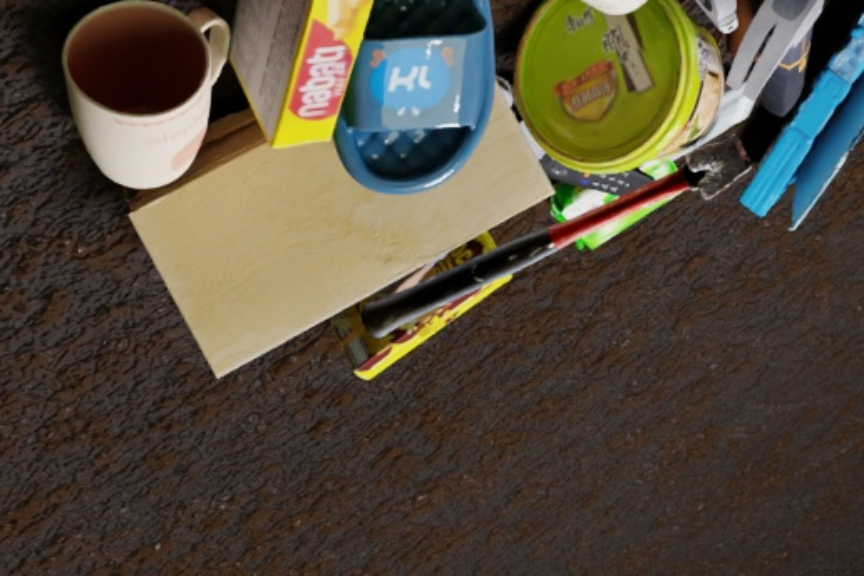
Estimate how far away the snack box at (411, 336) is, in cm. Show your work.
Edges: (350, 363), (507, 276)
Real span across the view ≈ 14.7 cm
Span in the image = √((507 − 350)² + (363 − 276)²) = 179 px
Focal length ≈ 1540 px
Distance = focal length × real span ÷ span in the image = 1540 × 14.7 ÷ 179 = 126.5 cm
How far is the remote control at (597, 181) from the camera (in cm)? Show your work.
Edges: (539, 159), (655, 178)
Real span across the view ≈ 9.6 cm
Span in the image = √((655 − 539)² + (178 − 159)²) = 118 px
Distance = focal length × real span ÷ span in the image = 1540 × 9.6 ÷ 118 = 125.3 cm
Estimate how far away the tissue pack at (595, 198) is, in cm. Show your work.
Edges: (551, 200), (676, 168)
Real span across the view ≈ 11.1 cm
Span in the image = √((676 − 551)² + (200 − 168)²) = 129 px
Distance = focal length × real span ÷ span in the image = 1540 × 11.1 ÷ 129 = 132.5 cm
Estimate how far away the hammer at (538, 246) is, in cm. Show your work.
Edges: (366, 332), (747, 153)
Real span across the view ≈ 32.5 cm
Span in the image = √((747 − 366)² + (332 − 153)²) = 421 px
Distance = focal length × real span ÷ span in the image = 1540 × 32.5 ÷ 421 = 118.9 cm
